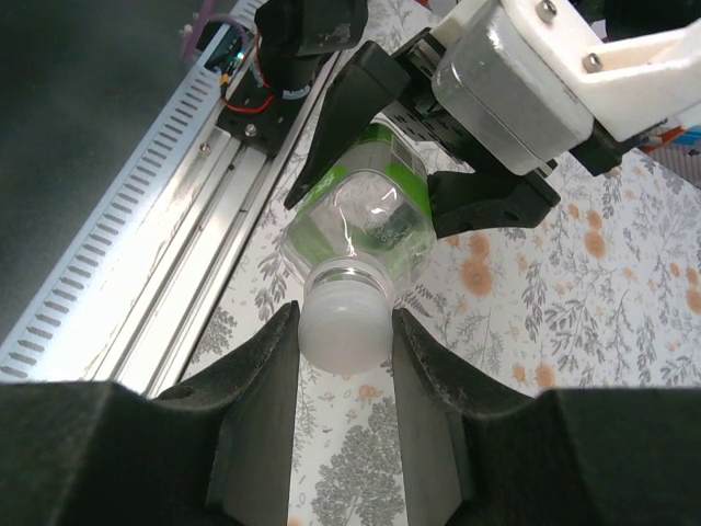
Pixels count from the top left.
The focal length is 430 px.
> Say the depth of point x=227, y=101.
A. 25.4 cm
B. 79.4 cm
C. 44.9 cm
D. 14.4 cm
C.
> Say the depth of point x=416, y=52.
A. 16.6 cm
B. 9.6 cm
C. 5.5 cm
A.
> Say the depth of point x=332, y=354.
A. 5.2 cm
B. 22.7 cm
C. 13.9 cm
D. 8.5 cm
C.
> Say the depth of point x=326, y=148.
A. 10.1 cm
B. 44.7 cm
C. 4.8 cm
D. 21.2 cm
D.
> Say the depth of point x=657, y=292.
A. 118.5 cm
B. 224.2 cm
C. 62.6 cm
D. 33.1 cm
C.
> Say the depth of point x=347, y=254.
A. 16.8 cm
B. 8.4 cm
A.
